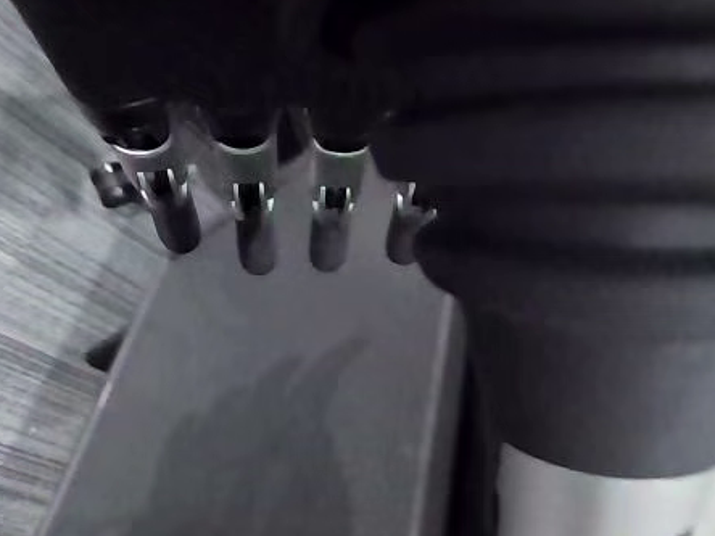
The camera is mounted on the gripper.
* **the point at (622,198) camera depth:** 4.9 centimetres
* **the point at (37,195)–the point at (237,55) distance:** 69.8 centimetres
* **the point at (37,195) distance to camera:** 63.8 centimetres
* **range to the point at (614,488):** 5.8 centimetres
